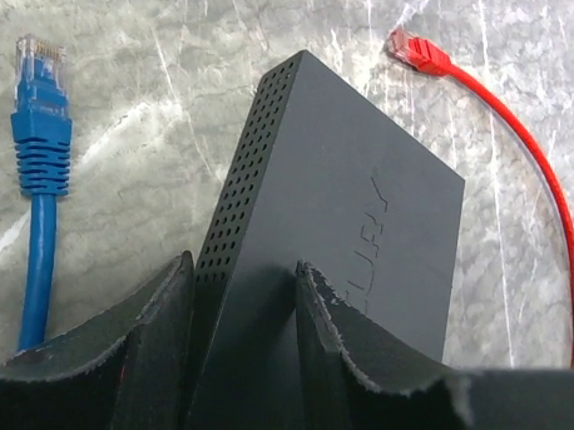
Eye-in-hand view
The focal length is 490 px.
the switch @ 342,197 lateral side relative to the gripper - right
the blue plug @ 41,110 left/right of gripper - left
TCP advance needed to reach the blue plug @ 41,110 - 2.0 centimetres
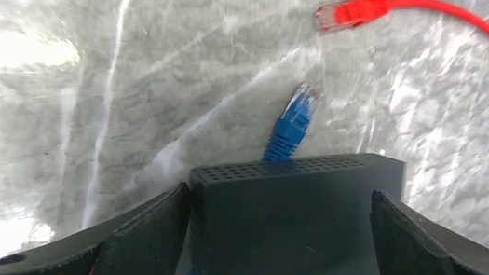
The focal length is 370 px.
the loose red plug @ 352,13 lateral side relative to the gripper - right
TCP advance needed to reach the loose blue plug @ 293,118 - 4.2 centimetres
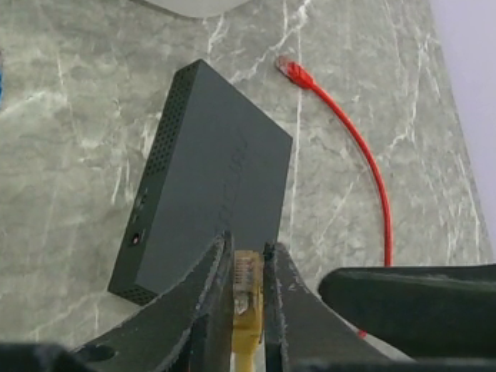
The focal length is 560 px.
the switch @ 212,183 lateral side relative to the gripper - left
TCP advance needed to reach the switch @ 212,183 - 13.9 centimetres
